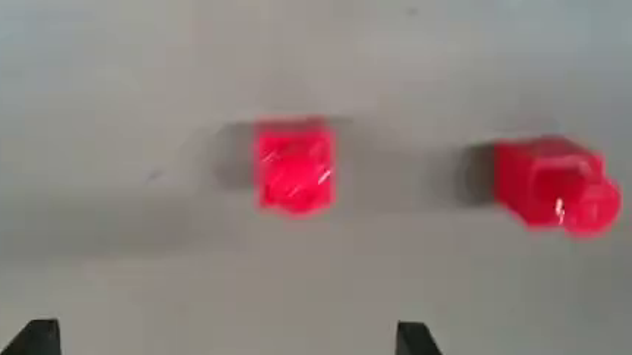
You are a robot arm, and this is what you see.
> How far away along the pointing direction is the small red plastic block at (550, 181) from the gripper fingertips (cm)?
9.7 cm
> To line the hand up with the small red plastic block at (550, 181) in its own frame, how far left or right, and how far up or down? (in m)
0.133 m right; 0.023 m up
